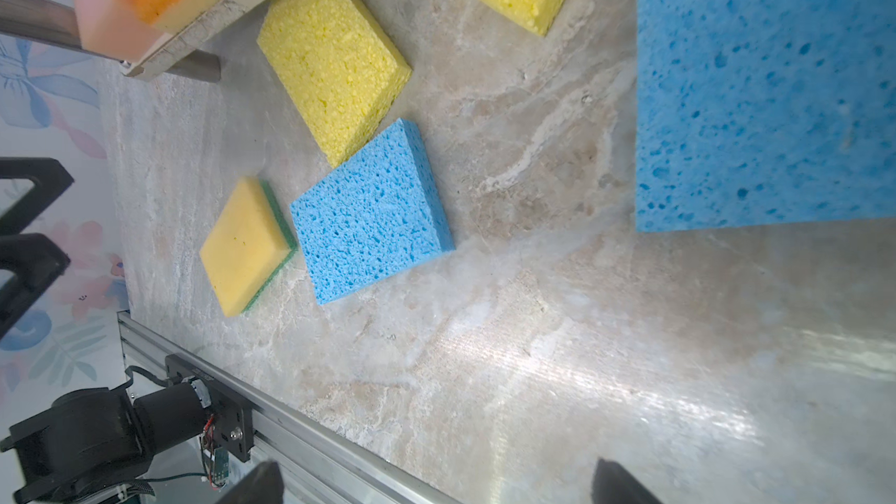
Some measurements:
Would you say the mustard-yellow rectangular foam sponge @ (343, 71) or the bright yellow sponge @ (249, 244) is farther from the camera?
The bright yellow sponge
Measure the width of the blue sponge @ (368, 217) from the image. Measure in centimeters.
7.8 cm
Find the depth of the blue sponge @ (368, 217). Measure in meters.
0.234 m
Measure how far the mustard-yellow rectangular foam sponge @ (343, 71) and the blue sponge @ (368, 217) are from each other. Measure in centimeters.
8.7 cm
